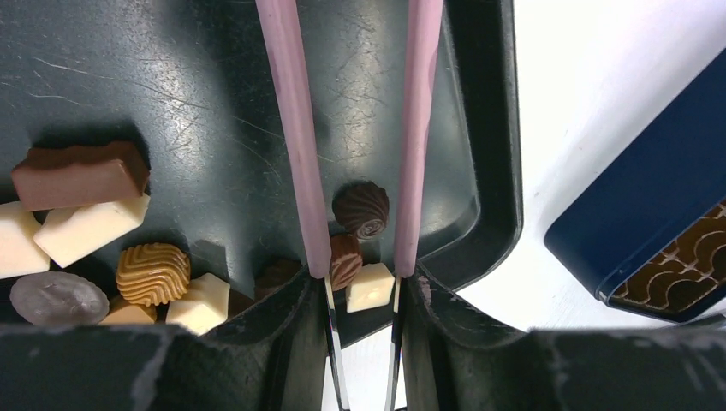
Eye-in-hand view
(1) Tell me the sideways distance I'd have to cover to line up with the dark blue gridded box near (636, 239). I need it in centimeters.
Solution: Should be 16.6 cm to the right.
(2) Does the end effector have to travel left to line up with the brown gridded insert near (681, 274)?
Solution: No.
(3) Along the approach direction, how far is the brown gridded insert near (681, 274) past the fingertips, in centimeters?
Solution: Roughly 6.7 cm.
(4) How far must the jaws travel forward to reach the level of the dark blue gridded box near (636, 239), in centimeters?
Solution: 4.6 cm from the fingertips.
